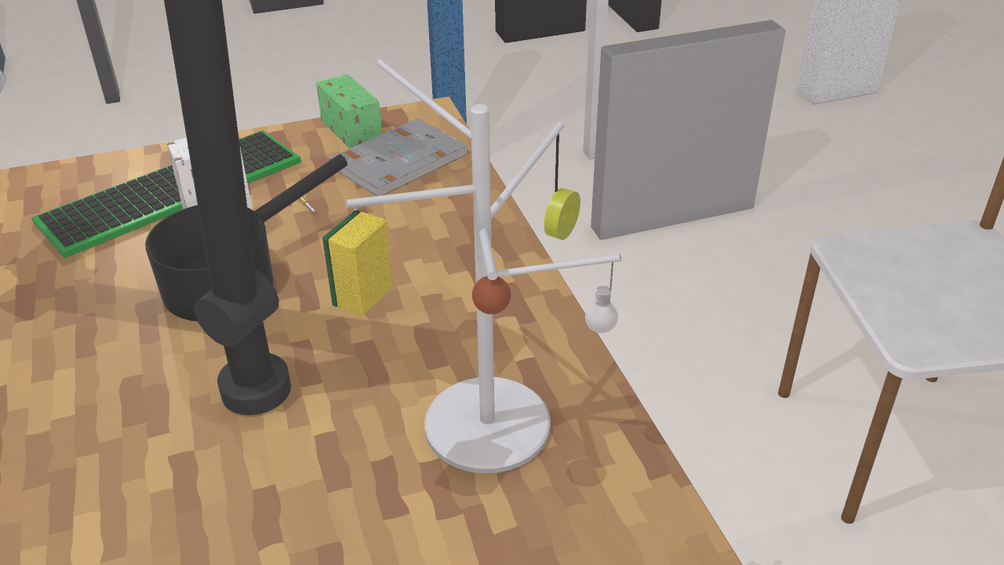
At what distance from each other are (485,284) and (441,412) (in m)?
0.318

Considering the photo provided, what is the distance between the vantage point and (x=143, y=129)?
3.445 meters

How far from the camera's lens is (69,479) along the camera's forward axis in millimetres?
1189

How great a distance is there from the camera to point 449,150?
1.756 meters

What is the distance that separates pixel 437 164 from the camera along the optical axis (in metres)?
1.738

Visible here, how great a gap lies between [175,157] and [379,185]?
351 mm

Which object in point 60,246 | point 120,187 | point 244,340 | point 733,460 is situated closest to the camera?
point 244,340

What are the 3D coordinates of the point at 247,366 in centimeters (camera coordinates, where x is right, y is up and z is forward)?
(-32.2, -10.7, 124.0)

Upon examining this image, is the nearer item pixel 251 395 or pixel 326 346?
pixel 251 395

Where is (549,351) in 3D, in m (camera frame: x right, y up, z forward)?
(0.066, -0.095, 1.363)

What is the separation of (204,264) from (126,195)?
0.815ft

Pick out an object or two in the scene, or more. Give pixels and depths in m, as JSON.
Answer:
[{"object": "keyboard", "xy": [145, 199], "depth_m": 1.642}, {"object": "bulb", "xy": [602, 311], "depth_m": 1.083}]

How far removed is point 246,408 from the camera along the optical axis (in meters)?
1.258

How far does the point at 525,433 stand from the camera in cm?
122.3

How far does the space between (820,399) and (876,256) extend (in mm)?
462

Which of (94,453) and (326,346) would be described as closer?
(94,453)

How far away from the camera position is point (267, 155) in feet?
5.758

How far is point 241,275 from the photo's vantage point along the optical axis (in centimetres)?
115.3
